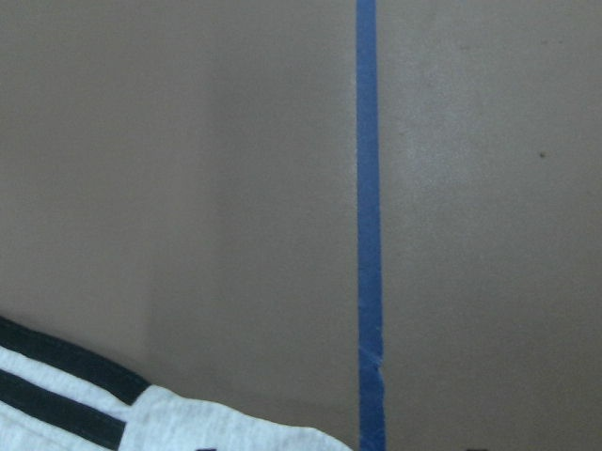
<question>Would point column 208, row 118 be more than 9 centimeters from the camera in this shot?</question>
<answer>yes</answer>
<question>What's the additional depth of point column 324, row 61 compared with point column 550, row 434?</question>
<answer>6.3 centimeters</answer>
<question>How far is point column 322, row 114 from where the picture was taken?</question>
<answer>21.7 centimeters</answer>
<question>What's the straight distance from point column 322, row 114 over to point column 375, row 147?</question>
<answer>3.3 centimeters</answer>
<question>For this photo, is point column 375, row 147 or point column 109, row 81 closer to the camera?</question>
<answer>point column 375, row 147</answer>
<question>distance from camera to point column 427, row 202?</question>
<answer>19.6 centimeters</answer>
